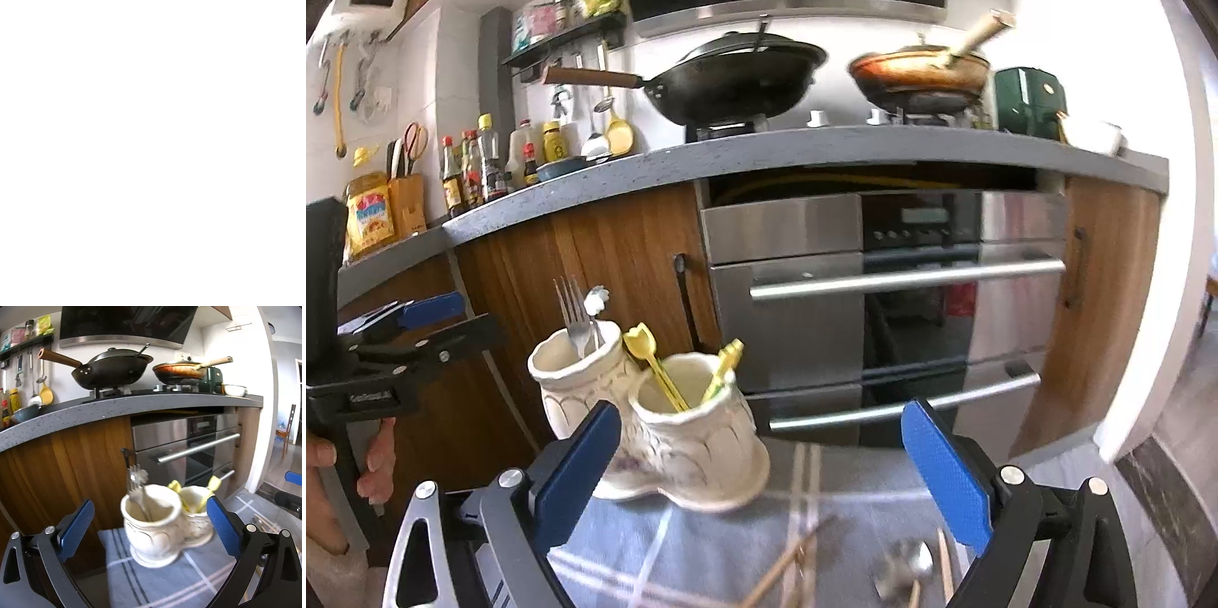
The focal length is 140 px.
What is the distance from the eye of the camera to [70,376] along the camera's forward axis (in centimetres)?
65.7

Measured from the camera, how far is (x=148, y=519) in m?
0.215

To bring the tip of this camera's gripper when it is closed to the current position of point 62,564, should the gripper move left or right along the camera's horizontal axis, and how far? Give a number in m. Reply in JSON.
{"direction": "left", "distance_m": 0.040}

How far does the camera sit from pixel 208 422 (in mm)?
542

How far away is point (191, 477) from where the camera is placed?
59.9 centimetres

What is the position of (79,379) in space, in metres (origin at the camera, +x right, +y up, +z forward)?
(-0.290, 0.319, 0.470)

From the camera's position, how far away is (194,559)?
233mm

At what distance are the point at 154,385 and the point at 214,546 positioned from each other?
40.40 inches

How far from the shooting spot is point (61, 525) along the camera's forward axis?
69 mm

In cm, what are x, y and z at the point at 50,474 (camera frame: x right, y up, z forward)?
(-26.1, -4.3, 30.6)

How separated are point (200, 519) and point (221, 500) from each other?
32.00 inches

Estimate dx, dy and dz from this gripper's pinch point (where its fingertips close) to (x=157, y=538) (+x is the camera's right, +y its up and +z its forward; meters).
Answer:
(0.010, -0.073, 0.042)

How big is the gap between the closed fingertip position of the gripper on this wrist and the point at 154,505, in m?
0.110

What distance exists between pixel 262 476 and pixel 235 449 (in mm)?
635

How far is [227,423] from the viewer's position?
61.8cm

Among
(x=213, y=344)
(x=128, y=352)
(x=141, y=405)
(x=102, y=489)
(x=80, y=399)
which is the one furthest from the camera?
(x=213, y=344)

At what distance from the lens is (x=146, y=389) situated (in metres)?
0.946

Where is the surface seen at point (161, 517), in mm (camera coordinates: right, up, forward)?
(18, -100, 223)

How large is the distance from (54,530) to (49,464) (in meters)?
0.311

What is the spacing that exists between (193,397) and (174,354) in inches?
32.59

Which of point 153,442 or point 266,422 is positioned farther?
point 266,422

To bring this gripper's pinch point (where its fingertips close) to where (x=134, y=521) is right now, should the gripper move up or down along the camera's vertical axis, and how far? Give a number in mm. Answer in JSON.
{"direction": "down", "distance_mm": 45}

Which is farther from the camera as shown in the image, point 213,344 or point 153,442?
point 213,344

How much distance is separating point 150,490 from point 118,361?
1.522 feet

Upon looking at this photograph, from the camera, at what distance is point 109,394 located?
1.855 ft

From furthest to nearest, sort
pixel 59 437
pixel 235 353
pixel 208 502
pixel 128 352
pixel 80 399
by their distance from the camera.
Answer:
pixel 235 353, pixel 80 399, pixel 128 352, pixel 59 437, pixel 208 502

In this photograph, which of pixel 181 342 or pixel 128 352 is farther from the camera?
pixel 181 342
